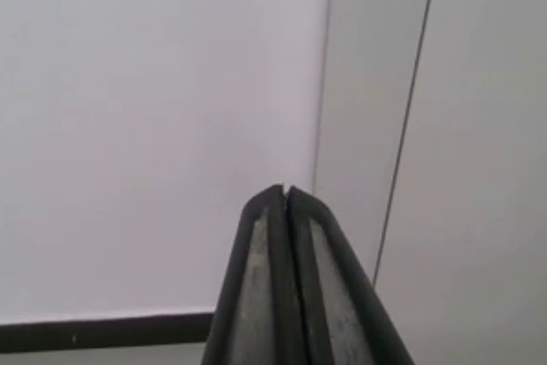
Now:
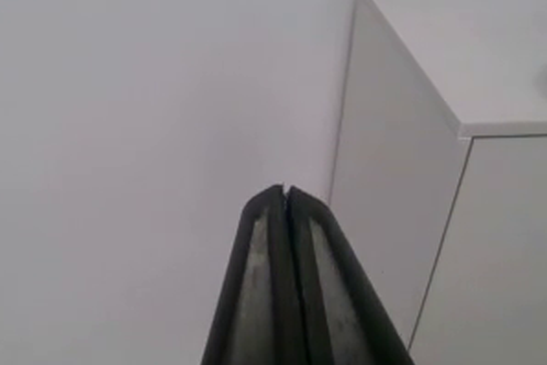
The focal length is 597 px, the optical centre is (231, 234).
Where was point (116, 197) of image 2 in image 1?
[116, 81]
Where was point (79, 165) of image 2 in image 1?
[80, 47]
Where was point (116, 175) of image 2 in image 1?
[115, 57]
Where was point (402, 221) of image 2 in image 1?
[388, 45]
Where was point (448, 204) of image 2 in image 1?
out of view
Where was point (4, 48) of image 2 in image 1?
out of view
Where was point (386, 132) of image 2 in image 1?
out of view
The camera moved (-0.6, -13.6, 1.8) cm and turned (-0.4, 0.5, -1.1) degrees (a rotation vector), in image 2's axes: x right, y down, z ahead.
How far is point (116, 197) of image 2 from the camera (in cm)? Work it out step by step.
Same point in image 1: (116, 81)
Lens distortion: small
Corrected for the turn = (116, 81) rotated by (0.4, -0.5, 1.1) degrees = (113, 74)
Disparity in y = 74 - 197 = -123 px
Pixels from centre = 74 - 234 = -160 px
Depth = (focal length * move down - pixels from centre * move ahead) / disparity = (597 * (-13.6) - (-160) * 1.8) / (-123) = (-8119.2 - (-288)) / (-123) = -7831.2 / (-123) = 63.7 cm
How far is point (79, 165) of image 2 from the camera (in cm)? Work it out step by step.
Same point in image 1: (80, 47)
Lens distortion: small
Corrected for the turn = (80, 47) rotated by (0.4, -0.5, 1.1) degrees = (78, 39)
Disparity in y = 39 - 165 = -126 px
Pixels from centre = 39 - 234 = -195 px
Depth = (focal length * move down - pixels from centre * move ahead) / disparity = (597 * (-13.6) - (-195) * 1.8) / (-126) = (-8119.2 - (-351)) / (-126) = -7768.2 / (-126) = 61.7 cm
